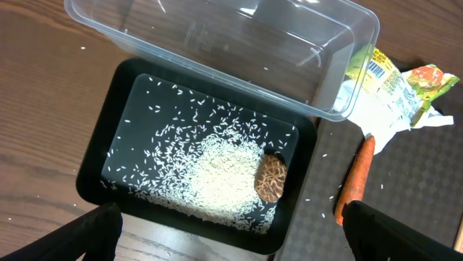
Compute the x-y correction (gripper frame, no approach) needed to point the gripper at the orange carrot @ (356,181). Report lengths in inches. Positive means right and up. (7, -5)
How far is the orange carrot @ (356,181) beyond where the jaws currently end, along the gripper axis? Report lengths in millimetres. 197
